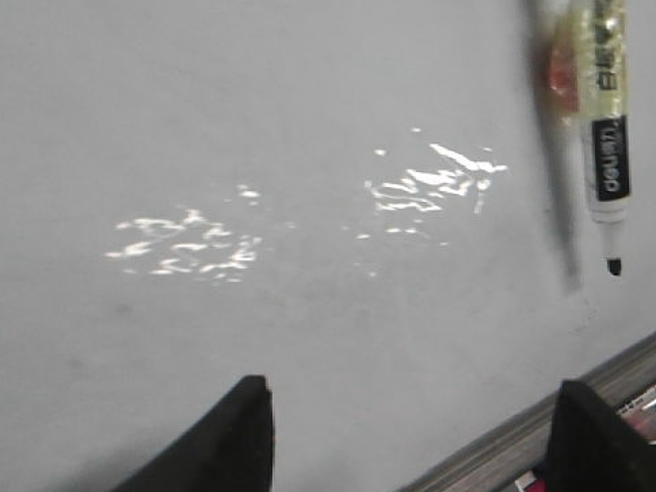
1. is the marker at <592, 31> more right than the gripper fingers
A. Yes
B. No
A. Yes
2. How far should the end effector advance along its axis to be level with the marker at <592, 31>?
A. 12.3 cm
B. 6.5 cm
A. 12.3 cm
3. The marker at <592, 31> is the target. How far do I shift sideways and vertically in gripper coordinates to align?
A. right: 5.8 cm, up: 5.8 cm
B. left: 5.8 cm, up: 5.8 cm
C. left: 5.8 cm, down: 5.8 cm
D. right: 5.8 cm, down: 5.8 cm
A. right: 5.8 cm, up: 5.8 cm
